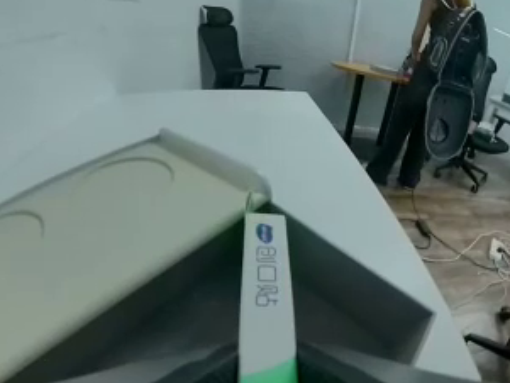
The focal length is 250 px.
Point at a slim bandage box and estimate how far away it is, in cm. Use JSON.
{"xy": [266, 299], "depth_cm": 11.1}
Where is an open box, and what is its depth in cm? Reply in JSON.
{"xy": [60, 282], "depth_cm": 9.9}
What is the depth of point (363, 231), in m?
0.243
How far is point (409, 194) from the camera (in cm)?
163.4
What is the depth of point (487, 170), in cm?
207.4
